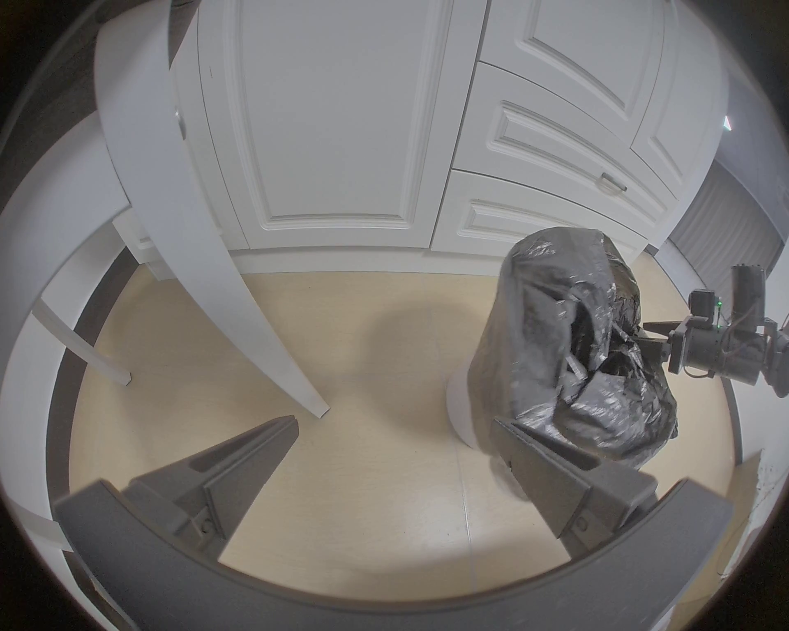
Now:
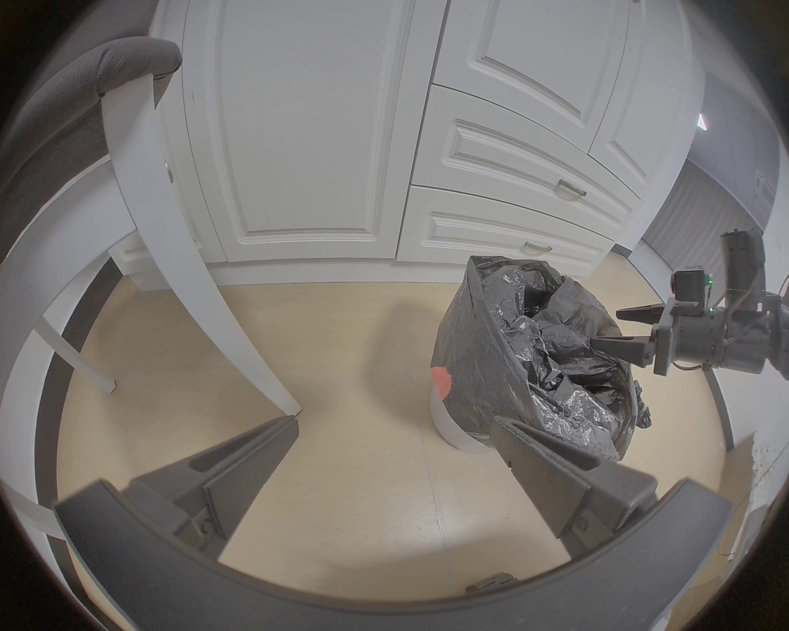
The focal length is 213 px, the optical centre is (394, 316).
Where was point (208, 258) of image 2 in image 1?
[230, 245]
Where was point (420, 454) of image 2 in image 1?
[452, 458]
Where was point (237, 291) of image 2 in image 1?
[261, 280]
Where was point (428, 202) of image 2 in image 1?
[469, 189]
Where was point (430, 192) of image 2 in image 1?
[471, 177]
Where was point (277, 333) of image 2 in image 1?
[303, 325]
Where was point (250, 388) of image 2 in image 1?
[274, 383]
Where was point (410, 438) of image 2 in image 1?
[442, 441]
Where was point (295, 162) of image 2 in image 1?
[325, 140]
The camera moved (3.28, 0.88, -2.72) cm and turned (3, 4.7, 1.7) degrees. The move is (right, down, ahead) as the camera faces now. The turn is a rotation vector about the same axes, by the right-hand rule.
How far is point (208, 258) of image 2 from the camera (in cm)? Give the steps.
Match in image 1: (230, 245)
Lens distortion: too large to triangulate
Estimated depth ≈ 39.1 cm
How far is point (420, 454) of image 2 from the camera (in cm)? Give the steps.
Match in image 1: (452, 458)
Lens distortion: too large to triangulate
Estimated depth ≈ 31.8 cm
